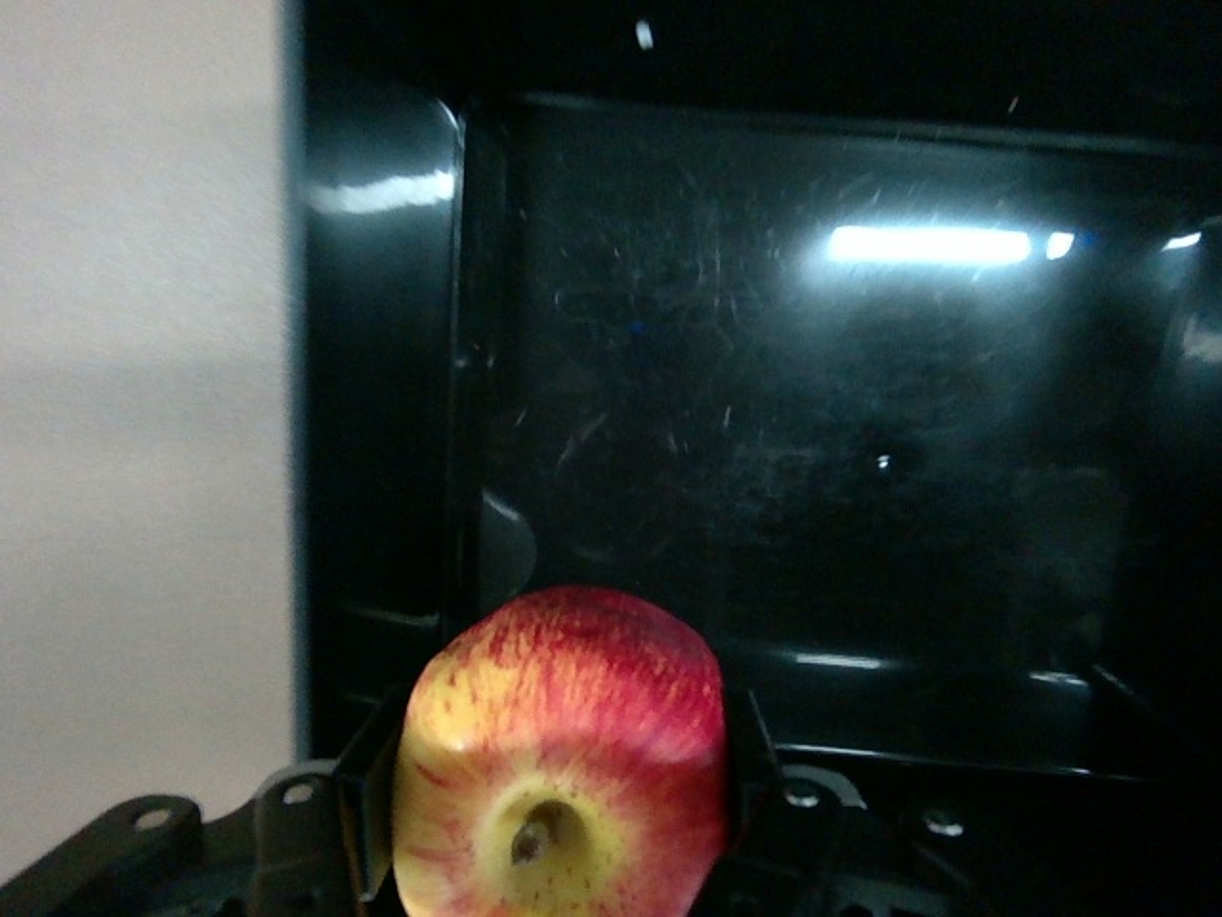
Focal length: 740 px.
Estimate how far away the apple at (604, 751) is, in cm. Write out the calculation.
Physical size ≈ 5.7 cm
Endpoints: (398, 751), (724, 751)
Apparent size = 724 − 398 = 326 px
Depth = focal length × physical size / apparent size = 740 × 5.7 / 326 = 12.9 cm
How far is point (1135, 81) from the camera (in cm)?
19.2
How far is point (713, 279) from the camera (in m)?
0.243
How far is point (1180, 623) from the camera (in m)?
0.261
